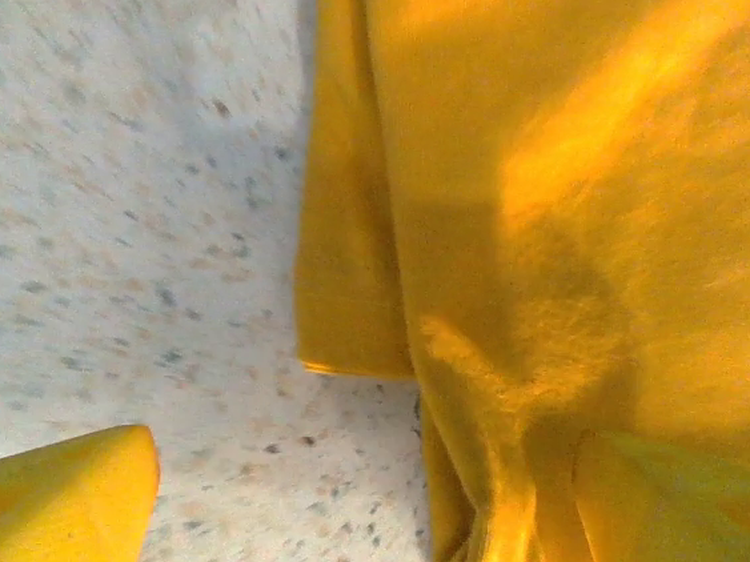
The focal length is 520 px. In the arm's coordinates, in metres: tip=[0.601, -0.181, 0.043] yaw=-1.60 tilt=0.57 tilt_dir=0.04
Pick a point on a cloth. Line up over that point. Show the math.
Cloth: pixel (540, 236)
Going straight down, the gripper lands at: (367, 429)
Gap right in the image ≈ 0.032 m
Gap up in the image ≈ 0.040 m
Image right, in the arm's axes = (cos(yaw), sin(yaw)) = (cos(-1.60), sin(-1.60)) = (-0.029, -1.000)
Image up, in the arm's axes = (-sin(yaw), cos(yaw)) = (1.000, -0.029)
Move = gap right × image right + gap up × image up = 0.032 × (-0.029, -1.000) + 0.040 × (1.000, -0.029) = (0.039, -0.033) m
New position = tip + move = (0.601, -0.181) + (0.039, -0.033) = (0.640, -0.214) m
Distance to move = √(0.039² + (-0.033)²) = 0.051 m
Lined up before the move (within 0.02 m)? 0.051 ≥ 0.02, so no
